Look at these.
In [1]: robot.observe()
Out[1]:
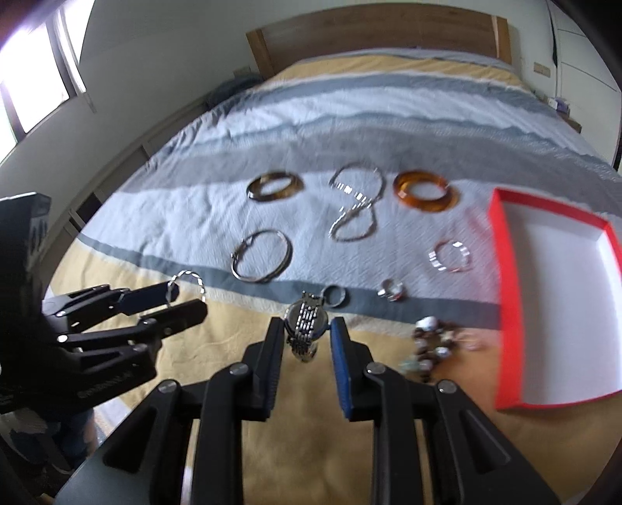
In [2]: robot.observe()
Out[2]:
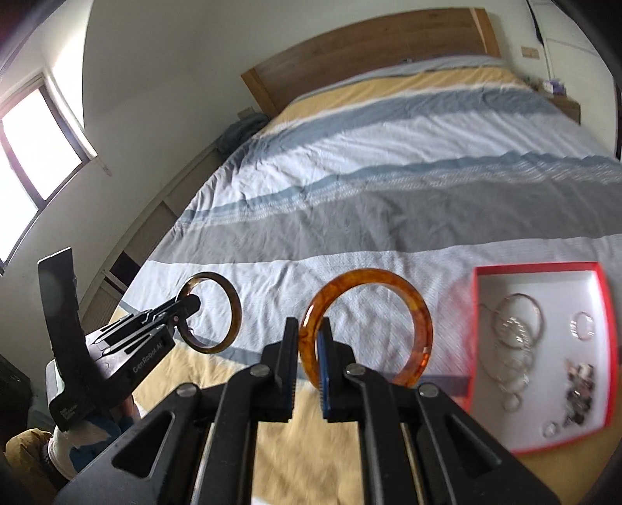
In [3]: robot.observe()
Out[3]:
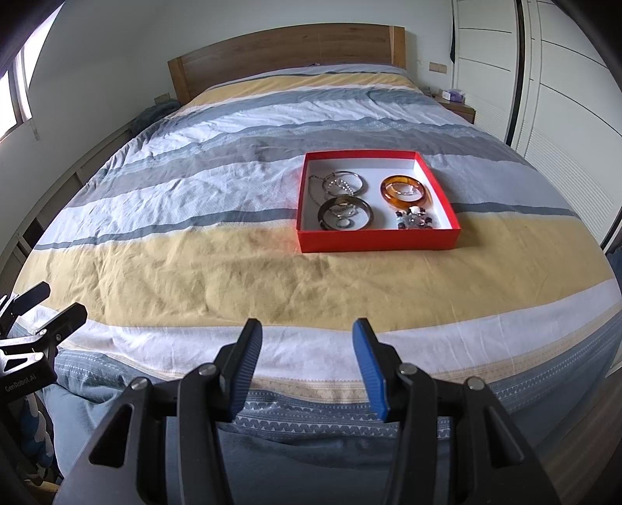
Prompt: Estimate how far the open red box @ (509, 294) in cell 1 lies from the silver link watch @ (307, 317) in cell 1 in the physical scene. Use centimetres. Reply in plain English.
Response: 15.4 centimeters or so.

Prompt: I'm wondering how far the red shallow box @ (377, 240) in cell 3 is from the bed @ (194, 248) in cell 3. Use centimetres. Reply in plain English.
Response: 24.5 centimeters

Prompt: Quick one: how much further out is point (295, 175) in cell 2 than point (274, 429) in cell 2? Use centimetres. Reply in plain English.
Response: 44.0 centimeters, approximately.

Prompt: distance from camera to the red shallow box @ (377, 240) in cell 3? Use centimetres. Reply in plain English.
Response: The camera is 27.0 centimeters from the red shallow box @ (377, 240) in cell 3.

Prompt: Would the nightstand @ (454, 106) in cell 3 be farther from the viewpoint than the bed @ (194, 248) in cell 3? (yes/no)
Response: Yes.

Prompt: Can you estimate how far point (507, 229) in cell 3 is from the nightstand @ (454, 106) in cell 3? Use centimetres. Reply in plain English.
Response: About 164.6 centimeters apart.

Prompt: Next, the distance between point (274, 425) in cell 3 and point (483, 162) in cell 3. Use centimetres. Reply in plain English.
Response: 63.1 centimeters

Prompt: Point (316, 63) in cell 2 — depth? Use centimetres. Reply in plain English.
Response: Its depth is about 122.7 centimeters.

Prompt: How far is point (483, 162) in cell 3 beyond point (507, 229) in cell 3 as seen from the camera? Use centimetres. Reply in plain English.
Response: Depth difference is 13.6 centimeters.

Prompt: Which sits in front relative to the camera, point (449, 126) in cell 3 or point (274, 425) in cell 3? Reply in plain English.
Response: Going with point (274, 425) in cell 3.

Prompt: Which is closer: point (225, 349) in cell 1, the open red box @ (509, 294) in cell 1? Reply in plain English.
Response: The open red box @ (509, 294) in cell 1 is closer to the camera.

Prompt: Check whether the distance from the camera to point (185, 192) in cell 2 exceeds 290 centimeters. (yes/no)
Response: No.

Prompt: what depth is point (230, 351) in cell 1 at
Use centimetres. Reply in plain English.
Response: Its depth is about 19.0 centimeters.

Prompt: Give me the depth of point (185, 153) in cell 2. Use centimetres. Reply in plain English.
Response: The camera is 152.5 centimeters from point (185, 153) in cell 2.

